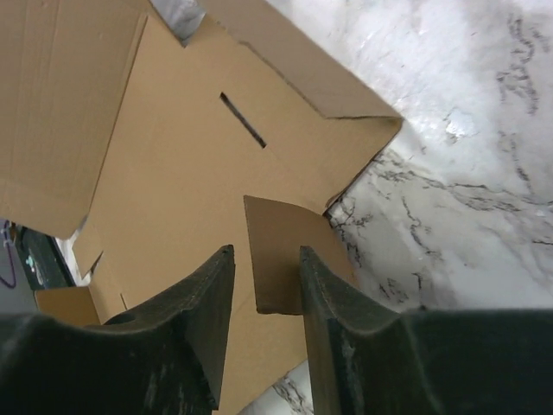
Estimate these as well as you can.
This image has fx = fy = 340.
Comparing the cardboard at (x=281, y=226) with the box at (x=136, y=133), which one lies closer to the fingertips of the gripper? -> cardboard
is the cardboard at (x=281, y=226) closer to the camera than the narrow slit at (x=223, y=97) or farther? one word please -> closer
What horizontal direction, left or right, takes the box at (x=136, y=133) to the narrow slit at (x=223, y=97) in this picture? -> right
